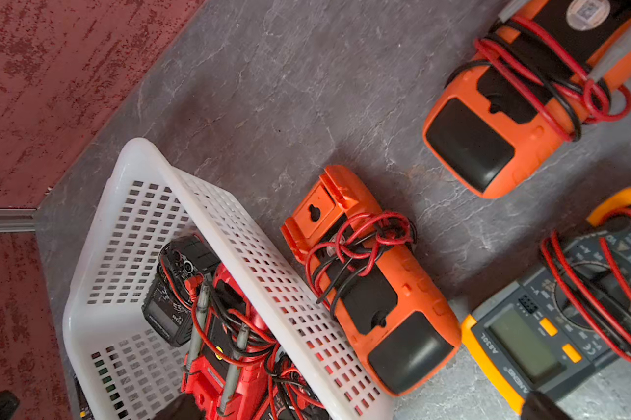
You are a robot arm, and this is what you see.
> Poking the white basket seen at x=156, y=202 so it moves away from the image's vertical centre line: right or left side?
Right
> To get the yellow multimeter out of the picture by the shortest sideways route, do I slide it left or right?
Right
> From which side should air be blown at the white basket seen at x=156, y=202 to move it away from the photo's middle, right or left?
Right
